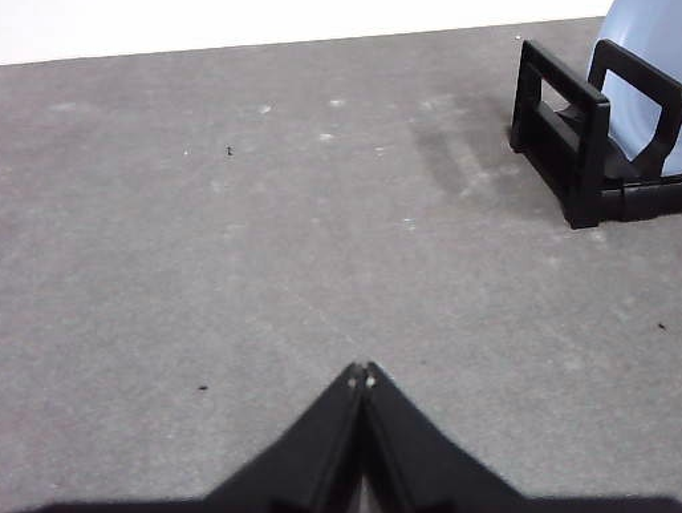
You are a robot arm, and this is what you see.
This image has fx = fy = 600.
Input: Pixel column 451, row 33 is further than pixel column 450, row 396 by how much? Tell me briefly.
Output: 42.3 centimeters farther.
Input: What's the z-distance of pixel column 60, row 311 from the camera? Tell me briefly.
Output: Pixel column 60, row 311 sits about 31.9 centimeters away.
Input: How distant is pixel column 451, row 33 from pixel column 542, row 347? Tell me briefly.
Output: 49.9 centimeters or so.
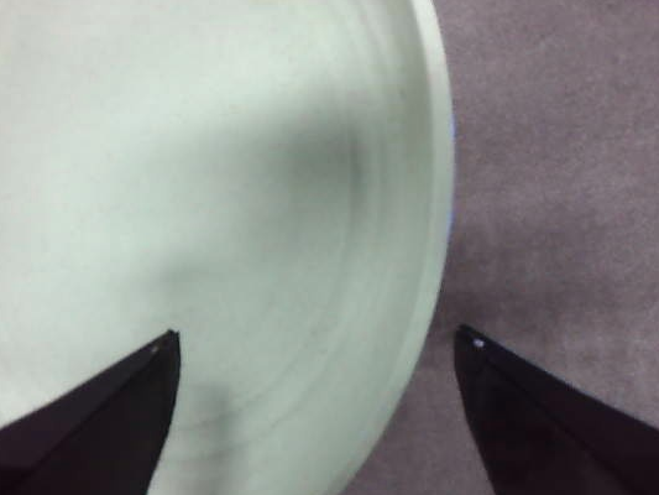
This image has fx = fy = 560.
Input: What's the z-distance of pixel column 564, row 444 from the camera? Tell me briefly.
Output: Pixel column 564, row 444 sits about 8.8 centimeters away.
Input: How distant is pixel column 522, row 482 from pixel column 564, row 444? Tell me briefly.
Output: 1.9 centimeters or so.
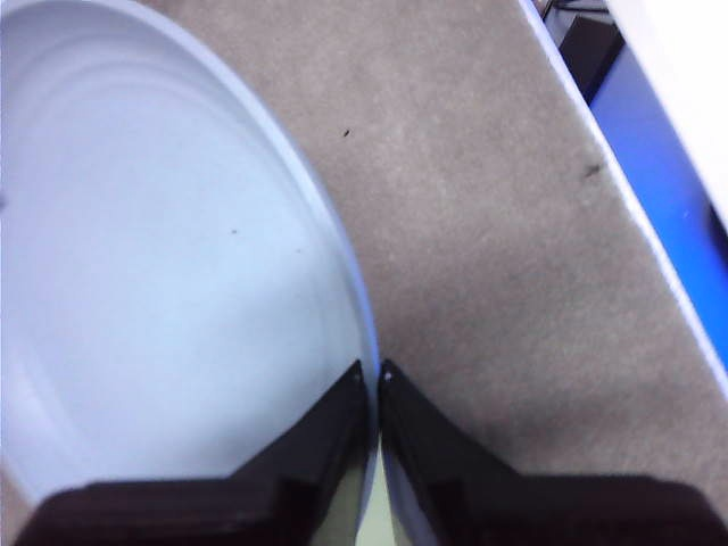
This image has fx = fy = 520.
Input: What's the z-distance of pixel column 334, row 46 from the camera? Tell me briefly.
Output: Pixel column 334, row 46 sits about 35.2 centimeters away.
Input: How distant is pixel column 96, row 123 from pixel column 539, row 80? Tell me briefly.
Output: 21.4 centimeters or so.
